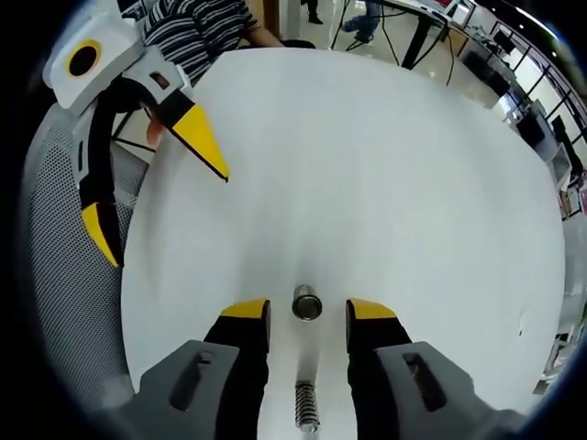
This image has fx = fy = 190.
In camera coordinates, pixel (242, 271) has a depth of 14.6 cm.
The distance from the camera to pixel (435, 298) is 14.0 cm.
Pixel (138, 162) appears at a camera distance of 17.1 cm.
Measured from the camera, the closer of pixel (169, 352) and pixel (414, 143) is pixel (169, 352).
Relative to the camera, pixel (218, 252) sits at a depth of 15.0 cm.
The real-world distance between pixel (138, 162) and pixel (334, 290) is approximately 26.2 cm.
